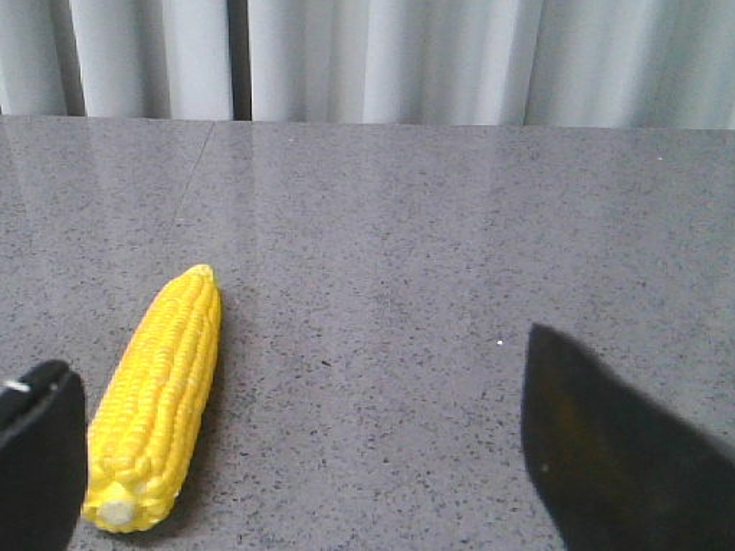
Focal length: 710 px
Query: Determine whether the corn must move left or right to become horizontally centred in the image.
Result: Right.
Query: Hey, quick question: would the corn be narrow enough for the gripper if the fingers open to 7cm?
Result: Yes.
